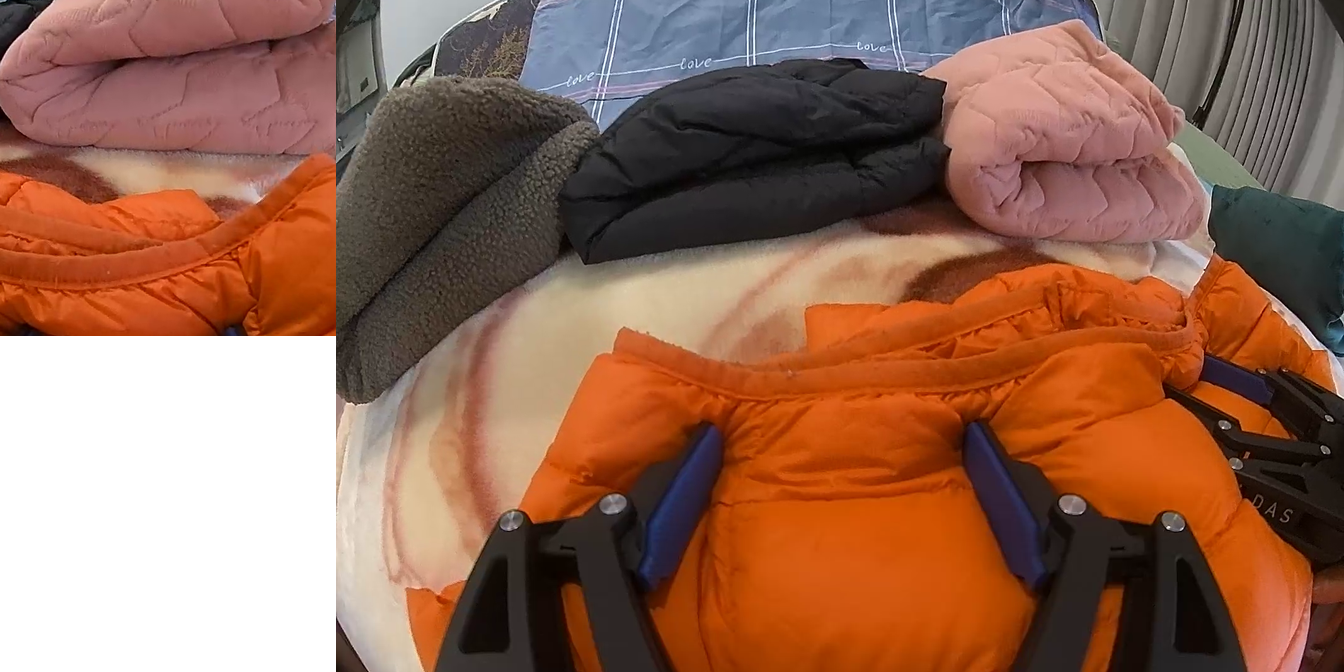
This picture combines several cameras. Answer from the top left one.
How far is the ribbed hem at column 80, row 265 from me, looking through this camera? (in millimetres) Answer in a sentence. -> The ribbed hem at column 80, row 265 has a depth from the camera of 94 millimetres.
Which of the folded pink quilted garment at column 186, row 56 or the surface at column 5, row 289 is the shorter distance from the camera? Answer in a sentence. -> Of the surface at column 5, row 289 and the folded pink quilted garment at column 186, row 56, the one nearer the lens is the surface at column 5, row 289.
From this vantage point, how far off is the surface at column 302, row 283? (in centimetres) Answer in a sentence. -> The range from the camera to the surface at column 302, row 283 is 8.5 centimetres.
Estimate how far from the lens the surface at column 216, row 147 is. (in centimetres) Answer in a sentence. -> The surface at column 216, row 147 appears at a camera distance of 17.8 centimetres.
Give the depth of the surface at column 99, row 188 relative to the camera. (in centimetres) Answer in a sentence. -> Seen from the camera, the surface at column 99, row 188 lies at a depth of 16.4 centimetres.
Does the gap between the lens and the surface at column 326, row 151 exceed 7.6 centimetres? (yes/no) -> yes
